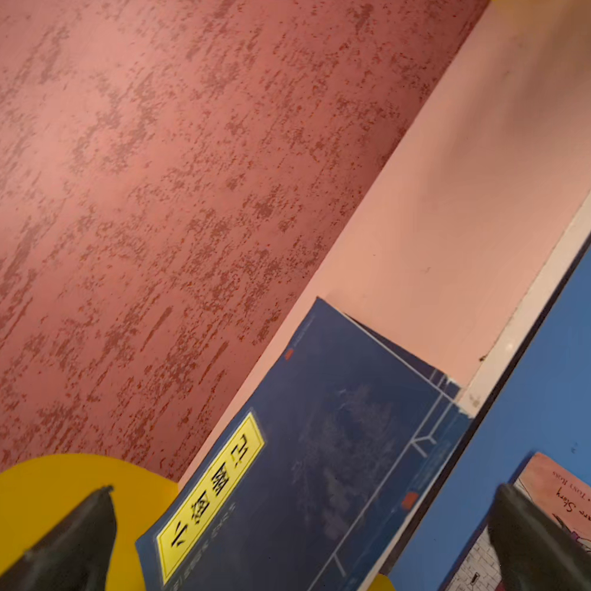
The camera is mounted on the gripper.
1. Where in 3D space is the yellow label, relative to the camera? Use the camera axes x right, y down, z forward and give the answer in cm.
(-6.3, 12.8, 23.3)
